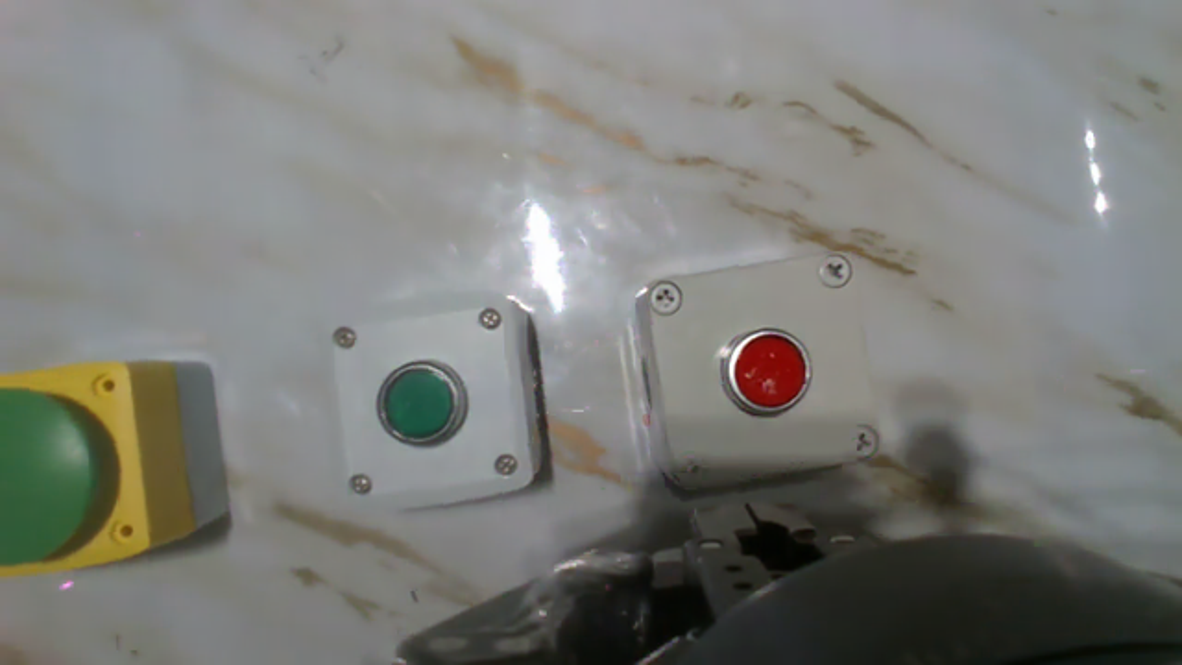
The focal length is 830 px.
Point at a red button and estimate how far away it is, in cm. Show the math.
Pixel: (769, 366)
Edges: (769, 331), (769, 411)
Apparent size = 411 - 331 = 80 px
Real size ≈ 2.6 cm
Depth = focal length · real size / apparent size = 830 · 2.6 / 80 = 27.0 cm
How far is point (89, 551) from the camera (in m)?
0.291
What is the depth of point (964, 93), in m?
0.356
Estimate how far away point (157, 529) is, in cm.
30.8
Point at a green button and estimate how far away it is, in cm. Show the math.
Pixel: (50, 470)
Edges: (50, 398), (50, 555)
Apparent size = 555 - 398 = 157 px
Real size ≈ 5.4 cm
Depth = focal length · real size / apparent size = 830 · 5.4 / 157 = 28.5 cm
